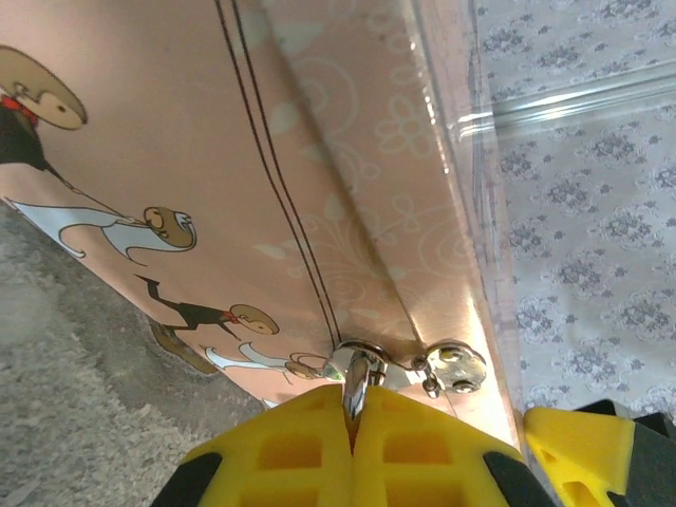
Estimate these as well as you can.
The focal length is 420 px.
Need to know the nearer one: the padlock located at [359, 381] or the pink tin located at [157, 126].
The pink tin.
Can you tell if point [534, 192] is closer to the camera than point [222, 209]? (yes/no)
No.
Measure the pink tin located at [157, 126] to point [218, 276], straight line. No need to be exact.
0.04 m.
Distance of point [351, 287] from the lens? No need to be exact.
0.08 m.
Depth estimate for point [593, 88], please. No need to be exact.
0.57 m.
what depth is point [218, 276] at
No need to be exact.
0.09 m.
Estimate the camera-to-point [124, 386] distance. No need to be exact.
0.10 m.
